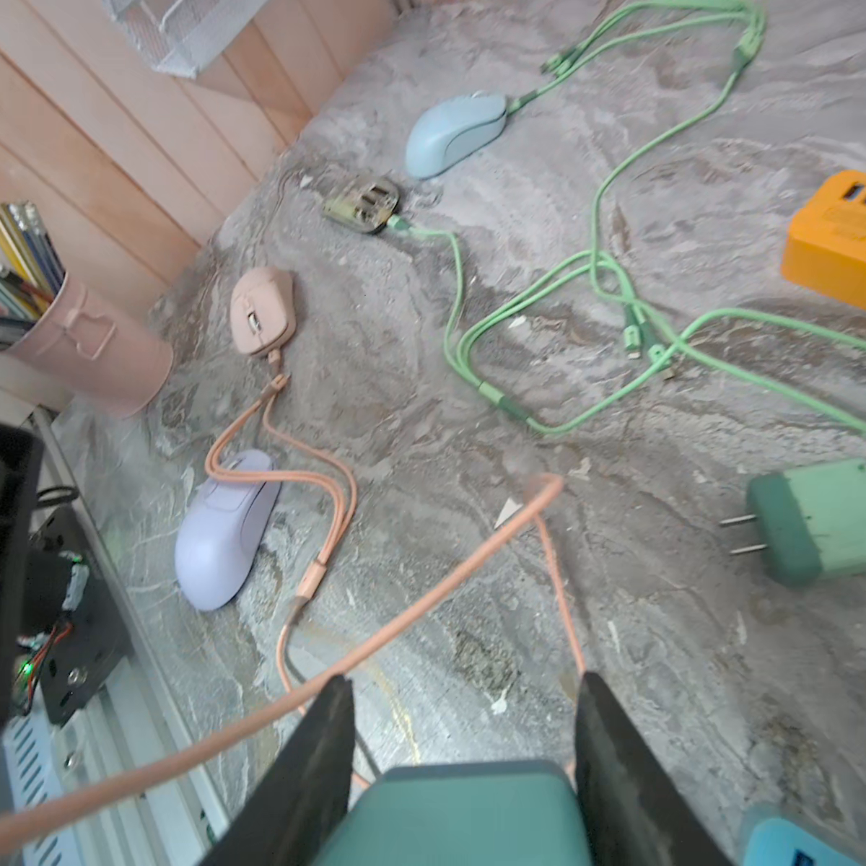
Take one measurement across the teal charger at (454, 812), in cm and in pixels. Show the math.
Physical size: about 3.6 cm
Edges: (348, 812), (580, 812)
Size in pixels = 580 - 348 = 232 px
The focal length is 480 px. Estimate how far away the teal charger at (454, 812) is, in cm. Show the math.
Distance from the camera = focal length * physical size / size in pixels = 480 * 3.6 / 232 = 7.4 cm
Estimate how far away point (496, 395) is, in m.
0.31
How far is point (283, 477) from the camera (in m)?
0.36
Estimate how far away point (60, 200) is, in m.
0.55
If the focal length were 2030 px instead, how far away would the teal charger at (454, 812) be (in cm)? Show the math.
Distance from the camera = focal length * physical size / size in pixels = 2030 * 3.6 / 232 = 31.5 cm
